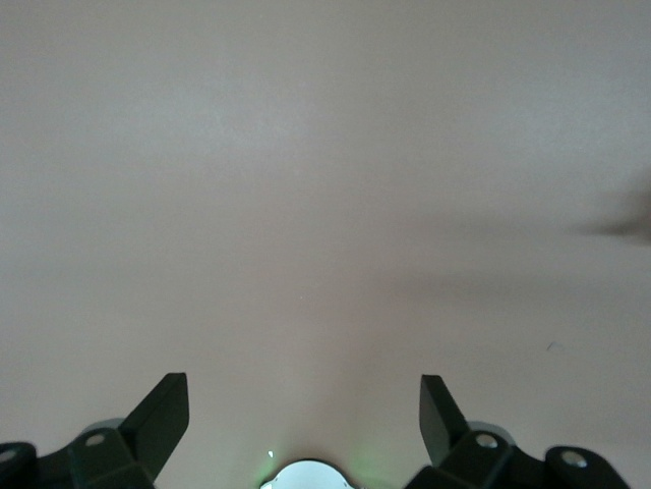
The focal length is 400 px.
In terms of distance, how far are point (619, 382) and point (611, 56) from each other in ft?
1.638

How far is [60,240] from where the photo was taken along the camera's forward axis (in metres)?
0.648

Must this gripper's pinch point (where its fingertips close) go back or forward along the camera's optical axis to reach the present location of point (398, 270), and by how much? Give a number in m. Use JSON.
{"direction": "forward", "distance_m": 0.458}

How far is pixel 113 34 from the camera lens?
57.5 cm

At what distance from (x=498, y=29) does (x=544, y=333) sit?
46.2cm

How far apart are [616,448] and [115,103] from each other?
0.987 meters

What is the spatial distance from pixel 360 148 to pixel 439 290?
254mm

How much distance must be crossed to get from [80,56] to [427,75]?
1.687ft

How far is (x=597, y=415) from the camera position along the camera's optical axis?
25.63 inches

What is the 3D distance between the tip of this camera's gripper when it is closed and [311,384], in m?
0.537

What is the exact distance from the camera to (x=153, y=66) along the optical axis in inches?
22.86

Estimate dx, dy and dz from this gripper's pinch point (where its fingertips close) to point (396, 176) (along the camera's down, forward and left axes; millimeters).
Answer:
(-170, 428, -112)

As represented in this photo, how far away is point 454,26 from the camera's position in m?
0.543

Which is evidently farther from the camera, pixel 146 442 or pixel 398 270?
pixel 398 270

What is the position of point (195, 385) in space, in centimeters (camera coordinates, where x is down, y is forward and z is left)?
(23.9, 68.9, 23.3)

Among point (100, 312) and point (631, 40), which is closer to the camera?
point (631, 40)

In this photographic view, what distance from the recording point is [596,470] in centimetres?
9.2

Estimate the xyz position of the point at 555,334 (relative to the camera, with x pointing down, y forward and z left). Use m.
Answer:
(0.137, 0.628, -0.364)

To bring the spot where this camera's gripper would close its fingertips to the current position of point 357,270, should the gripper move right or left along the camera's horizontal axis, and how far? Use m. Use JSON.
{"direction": "right", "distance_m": 0.056}

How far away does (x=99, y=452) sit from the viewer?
0.333 ft

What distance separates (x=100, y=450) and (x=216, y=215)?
1.784 ft

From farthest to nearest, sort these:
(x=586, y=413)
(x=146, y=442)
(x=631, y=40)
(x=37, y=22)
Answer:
(x=586, y=413) → (x=37, y=22) → (x=631, y=40) → (x=146, y=442)

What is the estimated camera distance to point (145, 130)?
60.1 cm

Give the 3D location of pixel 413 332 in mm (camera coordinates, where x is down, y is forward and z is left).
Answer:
(136, 642, -138)

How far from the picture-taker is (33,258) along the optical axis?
0.657 meters

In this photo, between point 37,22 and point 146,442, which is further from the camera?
point 37,22

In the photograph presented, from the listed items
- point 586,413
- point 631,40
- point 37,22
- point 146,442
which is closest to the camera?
point 146,442
